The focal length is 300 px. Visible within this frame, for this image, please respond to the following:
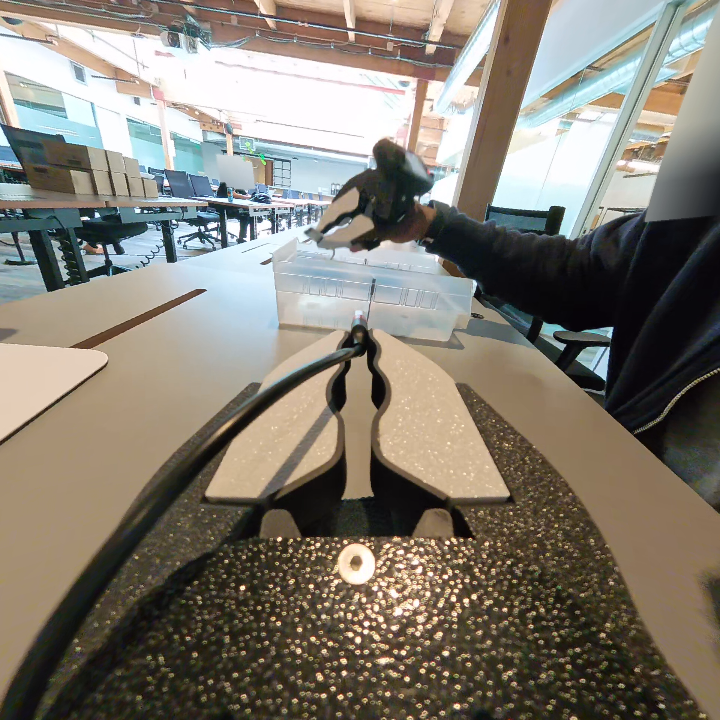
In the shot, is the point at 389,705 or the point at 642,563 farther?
the point at 642,563

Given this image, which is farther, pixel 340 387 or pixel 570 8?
pixel 570 8

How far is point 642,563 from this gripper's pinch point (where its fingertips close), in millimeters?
233

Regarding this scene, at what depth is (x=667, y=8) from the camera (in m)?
2.031

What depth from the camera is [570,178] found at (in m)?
2.834

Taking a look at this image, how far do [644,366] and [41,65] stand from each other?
8681 mm

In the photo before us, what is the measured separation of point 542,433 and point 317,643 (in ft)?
1.046

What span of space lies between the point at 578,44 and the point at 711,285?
4.355 m

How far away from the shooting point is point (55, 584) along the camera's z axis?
14.2 centimetres

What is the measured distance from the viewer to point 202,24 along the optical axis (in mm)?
4534

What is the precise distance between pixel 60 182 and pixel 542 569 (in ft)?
9.328

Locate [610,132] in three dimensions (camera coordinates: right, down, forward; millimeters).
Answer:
(2003, -1820, 2413)

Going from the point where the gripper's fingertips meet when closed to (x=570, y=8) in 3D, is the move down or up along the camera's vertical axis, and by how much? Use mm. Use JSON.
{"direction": "up", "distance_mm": 3645}

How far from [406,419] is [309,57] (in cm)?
681.8

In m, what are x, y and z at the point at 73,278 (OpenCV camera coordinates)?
(-1.935, -0.554, 2.042)

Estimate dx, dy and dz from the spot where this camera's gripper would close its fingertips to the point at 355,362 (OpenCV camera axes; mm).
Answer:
(-5, 14, 236)

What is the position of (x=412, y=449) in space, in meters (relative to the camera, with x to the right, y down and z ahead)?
(0.013, 0.021, 0.073)

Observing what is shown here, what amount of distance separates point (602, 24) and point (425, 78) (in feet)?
9.765

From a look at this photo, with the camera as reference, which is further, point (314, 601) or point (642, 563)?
point (642, 563)

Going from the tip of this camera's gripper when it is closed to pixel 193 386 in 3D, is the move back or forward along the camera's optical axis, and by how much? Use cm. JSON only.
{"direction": "forward", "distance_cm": 14.8}

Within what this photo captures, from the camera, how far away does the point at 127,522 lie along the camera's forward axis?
0.191 feet

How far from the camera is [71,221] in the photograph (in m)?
1.579

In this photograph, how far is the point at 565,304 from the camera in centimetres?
47.0

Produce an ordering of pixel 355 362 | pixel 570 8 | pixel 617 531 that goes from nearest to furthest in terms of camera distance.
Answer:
1. pixel 617 531
2. pixel 355 362
3. pixel 570 8

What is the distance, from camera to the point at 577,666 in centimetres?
3.9

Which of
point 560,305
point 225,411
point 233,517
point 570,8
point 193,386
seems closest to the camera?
point 233,517

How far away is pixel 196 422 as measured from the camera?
24.8cm
